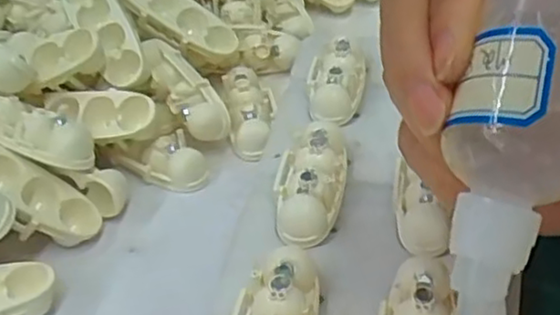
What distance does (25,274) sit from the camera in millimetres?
264

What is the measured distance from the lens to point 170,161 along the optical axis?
1.040 feet

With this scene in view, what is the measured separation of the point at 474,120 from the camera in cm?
16.0

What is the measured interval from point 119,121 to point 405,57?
17.0 centimetres

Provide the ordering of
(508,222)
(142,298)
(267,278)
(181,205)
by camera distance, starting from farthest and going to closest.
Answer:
1. (181,205)
2. (142,298)
3. (267,278)
4. (508,222)

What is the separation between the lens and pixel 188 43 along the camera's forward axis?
1.134 ft

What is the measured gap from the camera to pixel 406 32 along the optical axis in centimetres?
17.8

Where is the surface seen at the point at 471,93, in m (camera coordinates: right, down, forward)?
(0.047, -0.016, 0.166)

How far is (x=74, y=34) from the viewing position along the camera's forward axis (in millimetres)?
316

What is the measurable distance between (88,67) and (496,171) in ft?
0.705

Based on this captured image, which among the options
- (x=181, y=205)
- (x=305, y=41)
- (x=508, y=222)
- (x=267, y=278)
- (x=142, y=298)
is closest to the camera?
(x=508, y=222)

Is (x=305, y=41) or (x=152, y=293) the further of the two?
(x=305, y=41)

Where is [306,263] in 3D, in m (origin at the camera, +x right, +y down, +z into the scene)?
(0.009, 0.036, 0.237)

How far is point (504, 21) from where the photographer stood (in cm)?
16.3

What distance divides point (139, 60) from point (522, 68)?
20.7 cm

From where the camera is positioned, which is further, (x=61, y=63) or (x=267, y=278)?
(x=61, y=63)

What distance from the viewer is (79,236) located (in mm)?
288

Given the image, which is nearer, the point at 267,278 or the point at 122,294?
the point at 267,278

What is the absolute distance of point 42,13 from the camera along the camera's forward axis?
1.147 feet

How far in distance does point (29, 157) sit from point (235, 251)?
0.095 metres

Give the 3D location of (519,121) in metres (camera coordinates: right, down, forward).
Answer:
(0.055, -0.008, 0.154)

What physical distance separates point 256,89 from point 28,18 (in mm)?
113

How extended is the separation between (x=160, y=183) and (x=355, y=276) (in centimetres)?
11.2
